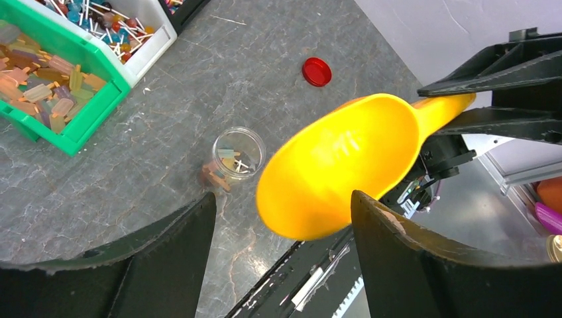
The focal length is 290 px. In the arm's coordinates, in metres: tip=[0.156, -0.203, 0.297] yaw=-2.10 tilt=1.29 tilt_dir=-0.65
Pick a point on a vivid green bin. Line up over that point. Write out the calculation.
Vivid green bin: at (61, 43)
Spot straight below the gripper: (281, 195)
Gap right in the picture: about -0.200 m
Gap up in the picture: about 0.226 m
Picture right, in the arm's axes = (cos(yaw), sin(yaw)) = (cos(-2.10), sin(-2.10)) = (-0.505, -0.863)
Picture up, in the arm's axes = (-sin(yaw), cos(yaw)) = (0.863, -0.505)
Move = gap right * picture right + gap up * picture up = -0.200 * (-0.505, -0.863) + 0.226 * (0.863, -0.505) = (0.296, 0.058) m
New position = tip + move = (0.156, -0.203) + (0.296, 0.058) = (0.452, -0.145) m
Distance to move = sqrt(0.296^2 + 0.058^2) = 0.302 m
Already lined up (within 0.02 m)? 0.302 >= 0.02, so no
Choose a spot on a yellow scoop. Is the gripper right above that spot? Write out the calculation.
Yellow scoop: at (352, 152)
Spot straight below the gripper: (281, 195)
Gap right in the picture: about 0.046 m
Gap up in the picture: about 0.030 m
Picture right, in the arm's axes = (cos(yaw), sin(yaw)) = (cos(-2.10), sin(-2.10)) = (-0.505, -0.863)
Picture up, in the arm's axes = (-sin(yaw), cos(yaw)) = (0.863, -0.505)
Move = gap right * picture right + gap up * picture up = 0.046 * (-0.505, -0.863) + 0.030 * (0.863, -0.505) = (0.003, -0.055) m
New position = tip + move = (0.156, -0.203) + (0.003, -0.055) = (0.159, -0.258) m
Distance to move = sqrt(0.003^2 + (-0.055)^2) = 0.055 m
Lined up (within 0.02 m)? 0.055 >= 0.02, so no
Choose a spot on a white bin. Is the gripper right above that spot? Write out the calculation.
White bin: at (160, 42)
Spot straight below the gripper: (281, 195)
Gap right in the picture: about -0.095 m
Gap up in the picture: about 0.286 m
Picture right, in the arm's axes = (cos(yaw), sin(yaw)) = (cos(-2.10), sin(-2.10)) = (-0.505, -0.863)
Picture up, in the arm's axes = (-sin(yaw), cos(yaw)) = (0.863, -0.505)
Move = gap right * picture right + gap up * picture up = -0.095 * (-0.505, -0.863) + 0.286 * (0.863, -0.505) = (0.295, -0.062) m
New position = tip + move = (0.156, -0.203) + (0.295, -0.062) = (0.451, -0.265) m
Distance to move = sqrt(0.295^2 + (-0.062)^2) = 0.301 m
Lined up (within 0.02 m)? 0.301 >= 0.02, so no
